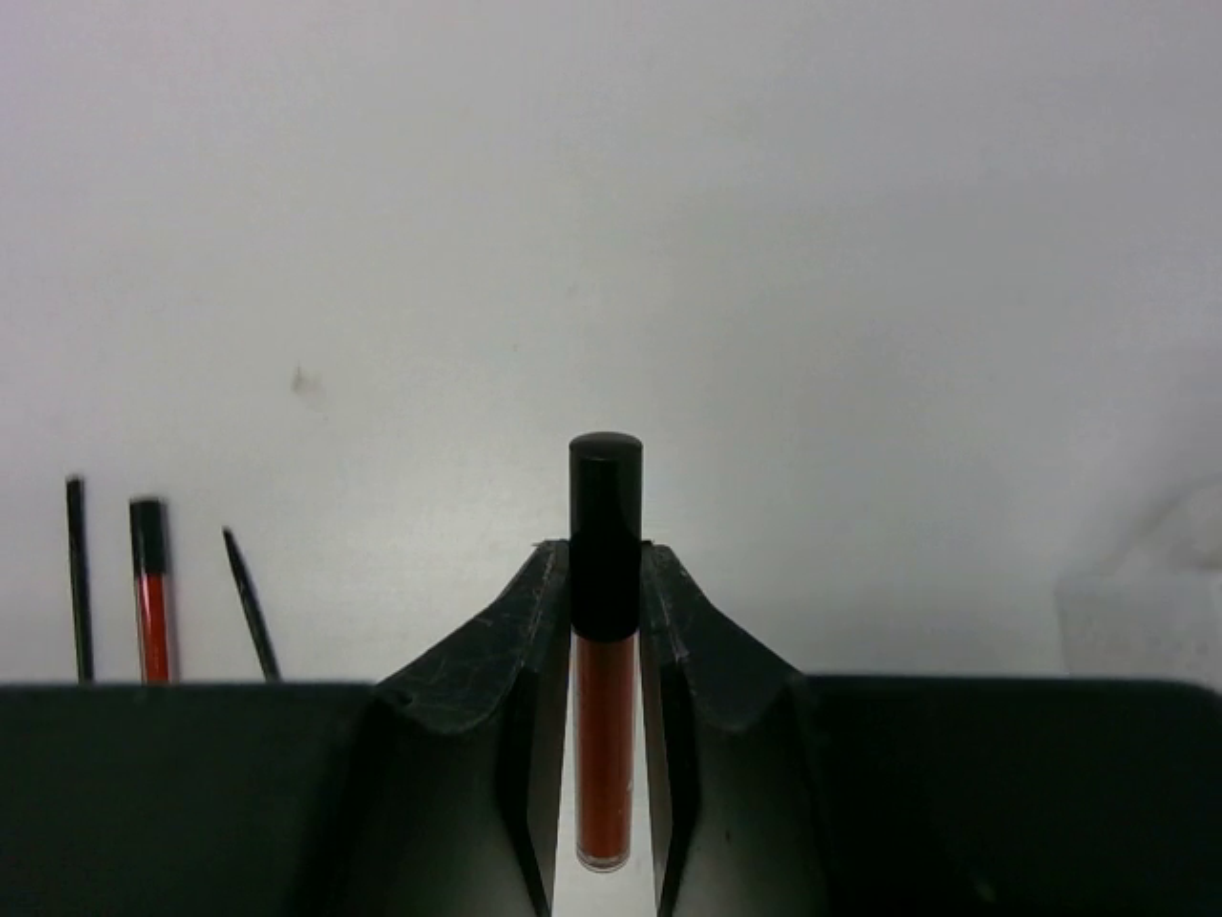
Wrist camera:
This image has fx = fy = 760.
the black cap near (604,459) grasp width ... 0.5 inches
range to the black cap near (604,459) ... 5.1 inches
